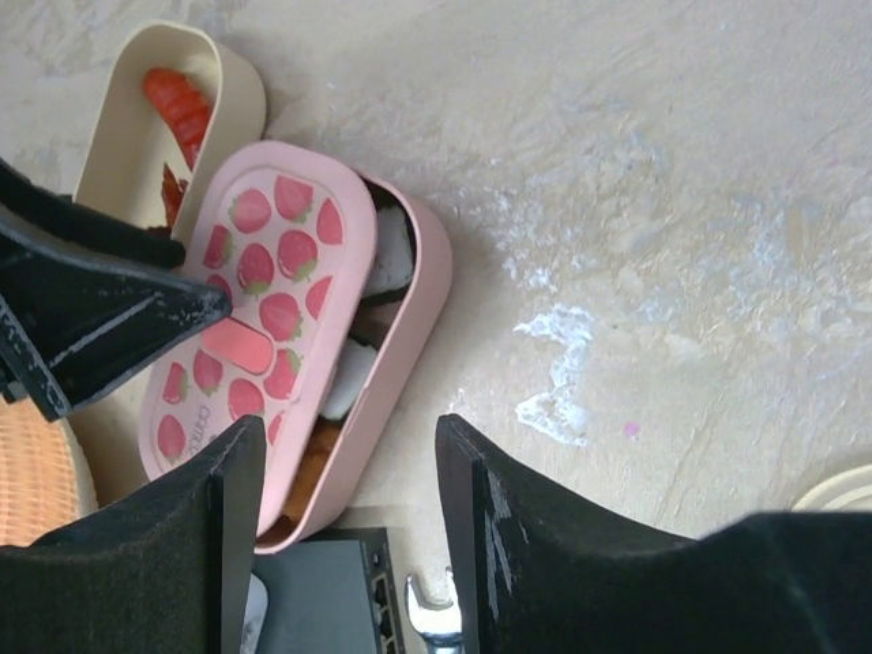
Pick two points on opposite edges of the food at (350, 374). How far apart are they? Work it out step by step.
Real span ≈ 3.6 cm
Opposite edges: (332, 419), (362, 345)
Apparent span = sqrt((362 - 332)^2 + (419 - 345)^2) = 80 px
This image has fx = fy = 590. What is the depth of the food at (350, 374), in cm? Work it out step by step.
Distance = focal length * real span / apparent span = 590 * 3.6 / 80 = 26.6 cm
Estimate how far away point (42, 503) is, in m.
0.427
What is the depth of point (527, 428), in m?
0.261
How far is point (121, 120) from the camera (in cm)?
37.0
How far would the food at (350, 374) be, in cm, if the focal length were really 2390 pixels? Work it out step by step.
Distance = focal length * real span / apparent span = 2390 * 3.6 / 80 = 107.5 cm
